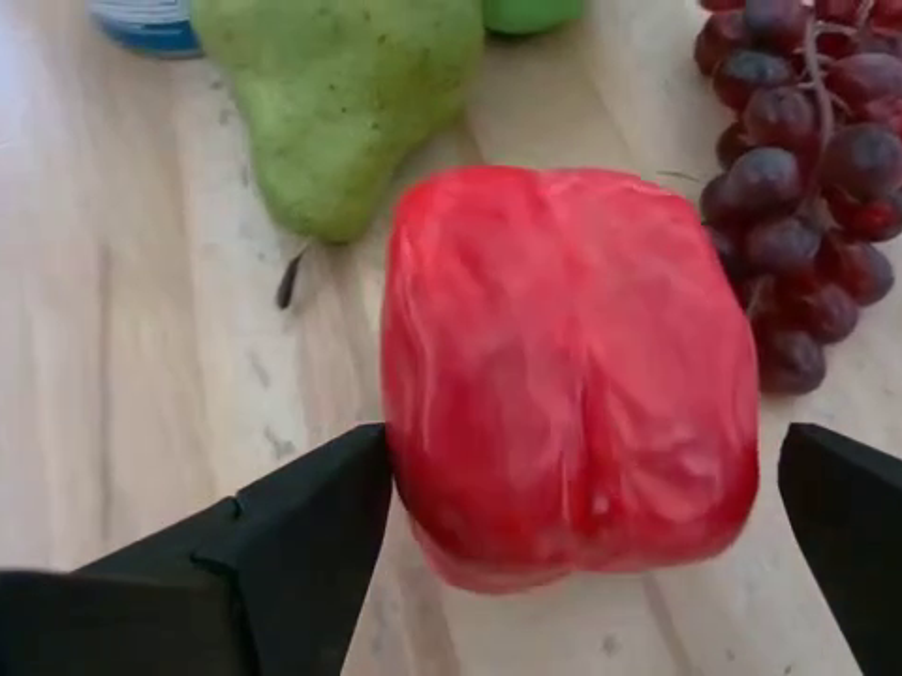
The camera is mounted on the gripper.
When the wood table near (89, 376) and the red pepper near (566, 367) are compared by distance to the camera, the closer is the red pepper.
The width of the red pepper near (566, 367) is 62 millimetres.
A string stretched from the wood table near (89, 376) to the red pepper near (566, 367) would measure 142 millimetres.
